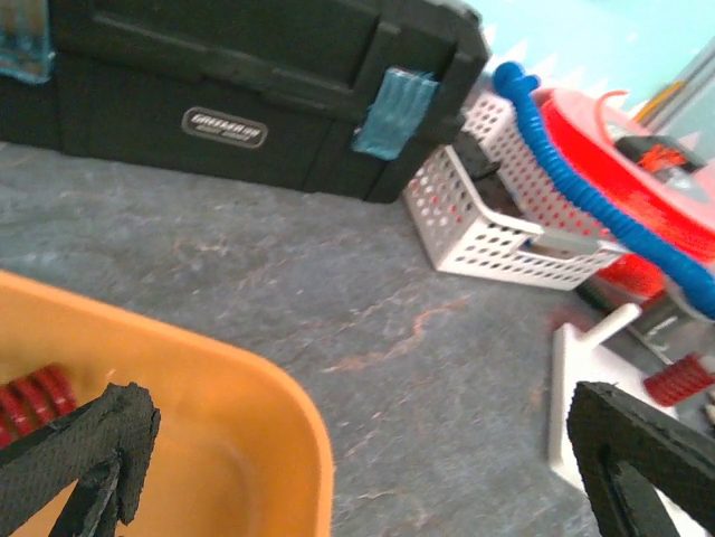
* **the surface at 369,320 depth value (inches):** 13.4
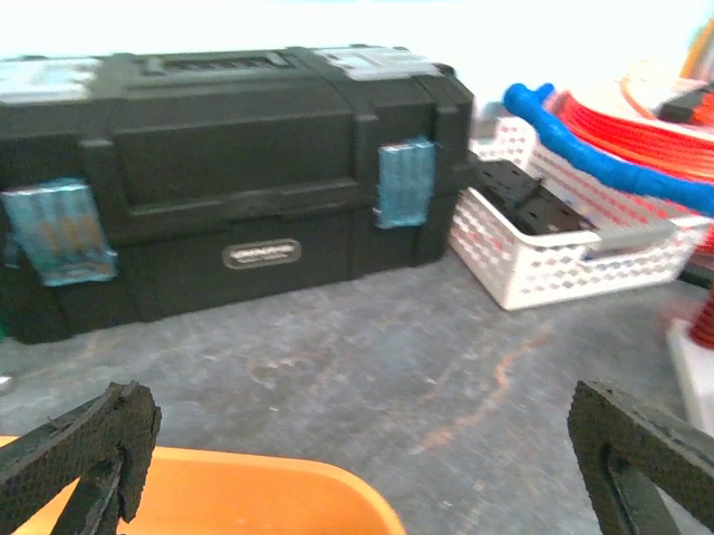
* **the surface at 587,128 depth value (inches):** 20.6
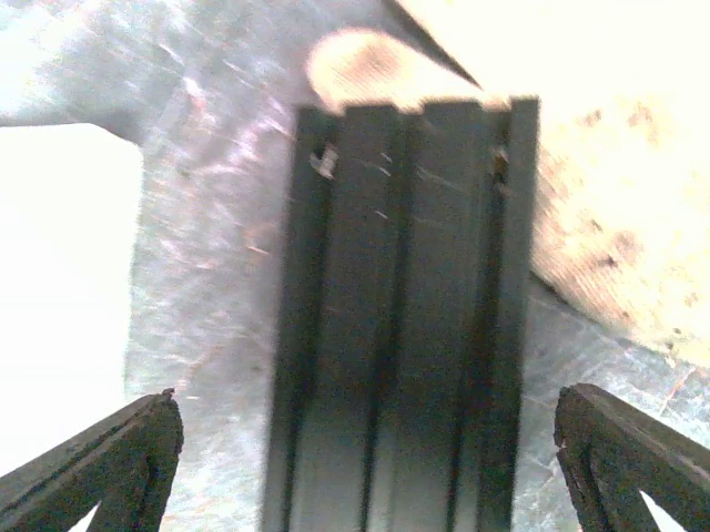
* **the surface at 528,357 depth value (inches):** 4.5
